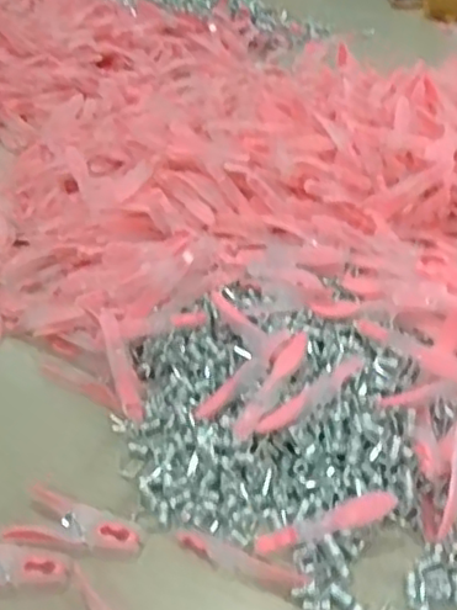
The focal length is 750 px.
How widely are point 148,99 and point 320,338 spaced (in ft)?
1.25

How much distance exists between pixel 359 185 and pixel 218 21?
0.44 metres

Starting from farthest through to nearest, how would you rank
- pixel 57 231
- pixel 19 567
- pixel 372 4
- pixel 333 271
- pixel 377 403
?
pixel 372 4
pixel 57 231
pixel 333 271
pixel 377 403
pixel 19 567

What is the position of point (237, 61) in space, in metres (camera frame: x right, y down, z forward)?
(0.011, -0.301, 0.920)

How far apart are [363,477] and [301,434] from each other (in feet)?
0.14

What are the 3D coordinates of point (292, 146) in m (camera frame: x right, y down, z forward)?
(0.054, -0.134, 0.630)

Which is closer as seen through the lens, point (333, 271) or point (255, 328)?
point (255, 328)

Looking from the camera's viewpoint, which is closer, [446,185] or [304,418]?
[304,418]

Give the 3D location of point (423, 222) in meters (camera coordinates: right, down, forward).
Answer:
(0.154, -0.065, 0.595)

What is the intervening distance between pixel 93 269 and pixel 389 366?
9.67 inches

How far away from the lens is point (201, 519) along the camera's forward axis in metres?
0.43

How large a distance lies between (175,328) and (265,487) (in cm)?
13.4

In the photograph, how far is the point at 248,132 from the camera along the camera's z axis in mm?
644

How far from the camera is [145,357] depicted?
52.1cm

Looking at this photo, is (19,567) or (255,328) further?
(255,328)

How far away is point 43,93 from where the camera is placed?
32.60 inches

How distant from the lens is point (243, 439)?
44.5cm

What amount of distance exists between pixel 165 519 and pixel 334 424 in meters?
0.11

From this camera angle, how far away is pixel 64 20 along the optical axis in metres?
0.92

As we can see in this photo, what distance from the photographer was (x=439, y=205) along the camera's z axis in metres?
0.59

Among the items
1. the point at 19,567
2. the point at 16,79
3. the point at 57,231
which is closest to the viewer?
the point at 19,567

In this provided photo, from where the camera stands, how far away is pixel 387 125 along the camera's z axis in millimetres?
641

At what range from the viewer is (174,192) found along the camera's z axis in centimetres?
62.0
